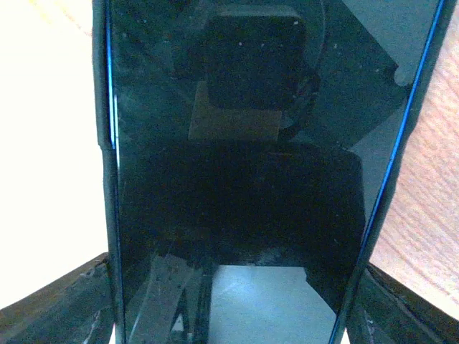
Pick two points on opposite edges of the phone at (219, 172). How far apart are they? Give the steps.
Real span ≈ 7.6 cm
Edges: (105, 172), (390, 172)
Span in pixels = 390 - 105 = 285 px
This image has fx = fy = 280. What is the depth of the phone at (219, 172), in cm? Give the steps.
Distance from the camera = focal length · real span / span in pixels = 280 · 7.6 / 285 = 7.5 cm
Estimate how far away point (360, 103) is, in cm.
6.8
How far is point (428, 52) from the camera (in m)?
0.065
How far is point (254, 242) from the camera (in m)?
0.079
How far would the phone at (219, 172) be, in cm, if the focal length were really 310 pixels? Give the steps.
Distance from the camera = focal length · real span / span in pixels = 310 · 7.6 / 285 = 8.3 cm
